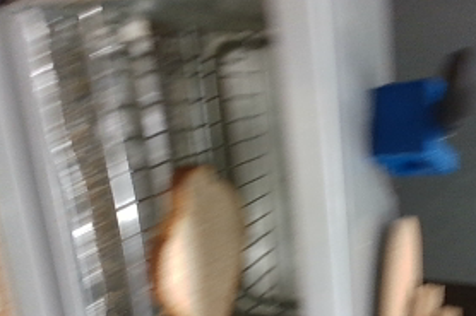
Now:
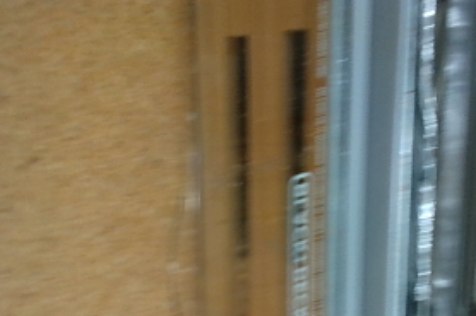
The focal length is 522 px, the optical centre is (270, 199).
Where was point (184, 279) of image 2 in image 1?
out of view
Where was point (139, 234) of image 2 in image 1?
out of view
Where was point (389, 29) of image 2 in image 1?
[34, 119]
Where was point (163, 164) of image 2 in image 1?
out of view
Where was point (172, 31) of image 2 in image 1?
out of view
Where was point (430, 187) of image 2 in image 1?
[84, 214]
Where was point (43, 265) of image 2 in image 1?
out of view
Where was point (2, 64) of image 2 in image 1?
out of view
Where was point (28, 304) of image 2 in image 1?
out of view
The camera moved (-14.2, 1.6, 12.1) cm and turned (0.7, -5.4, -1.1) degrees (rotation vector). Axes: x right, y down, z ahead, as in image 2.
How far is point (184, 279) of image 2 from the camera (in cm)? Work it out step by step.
In image 1: out of view, so can't triangulate
Estimated depth: about 21.9 cm
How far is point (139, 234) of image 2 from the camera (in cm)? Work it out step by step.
In image 1: out of view, so can't triangulate
Estimated depth: about 19.2 cm
